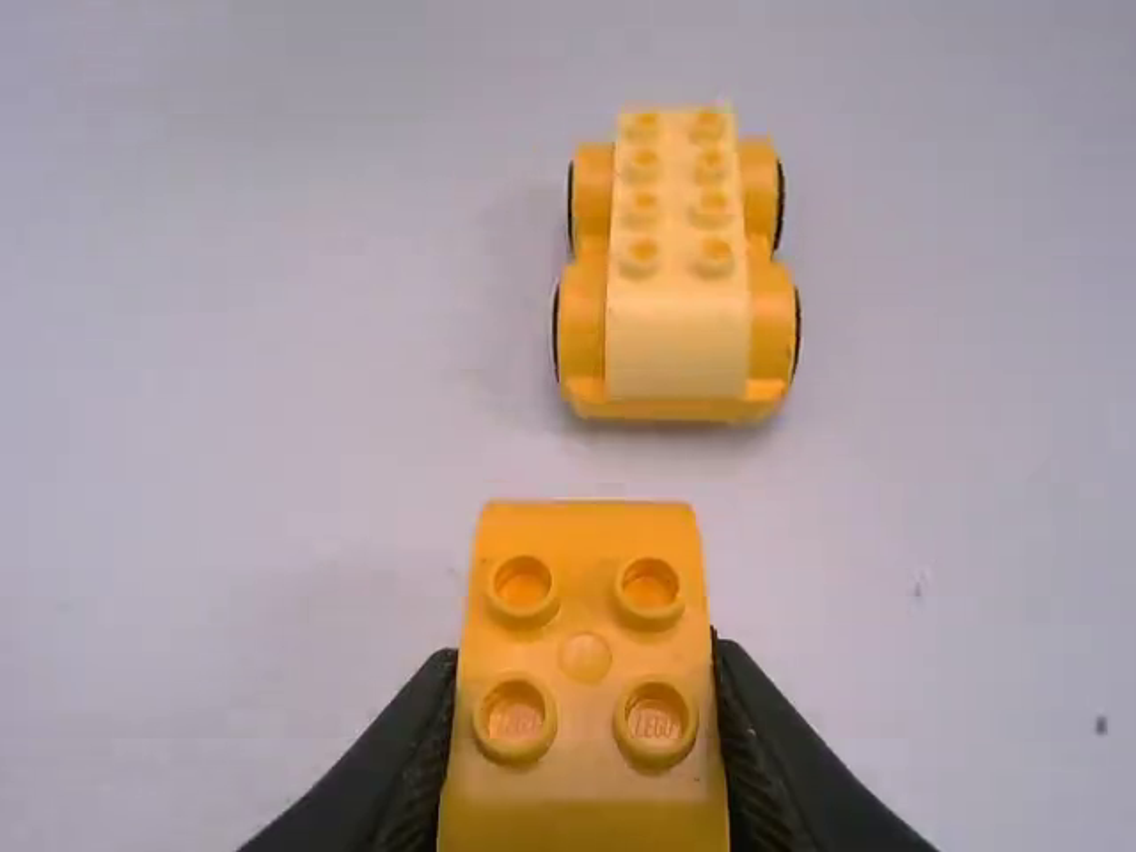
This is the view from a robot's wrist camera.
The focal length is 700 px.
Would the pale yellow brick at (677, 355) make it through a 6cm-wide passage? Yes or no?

yes

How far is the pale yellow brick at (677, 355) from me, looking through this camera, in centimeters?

I'd estimate 15.4cm.

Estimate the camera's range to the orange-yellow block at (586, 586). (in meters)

I'd estimate 0.091m.

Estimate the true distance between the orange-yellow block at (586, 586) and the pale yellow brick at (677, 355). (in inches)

Around 3.0in, point to point.

